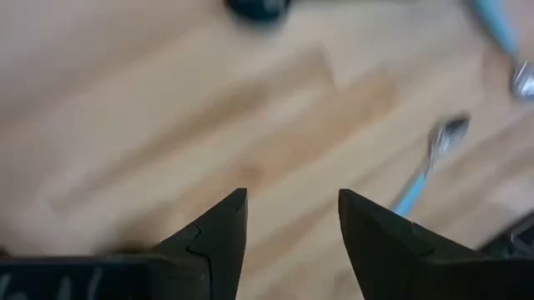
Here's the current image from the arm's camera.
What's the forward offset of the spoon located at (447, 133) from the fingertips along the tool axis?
About 172 mm

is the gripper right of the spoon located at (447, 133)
No

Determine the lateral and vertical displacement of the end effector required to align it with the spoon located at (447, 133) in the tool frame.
Right: 174 mm; down: 21 mm

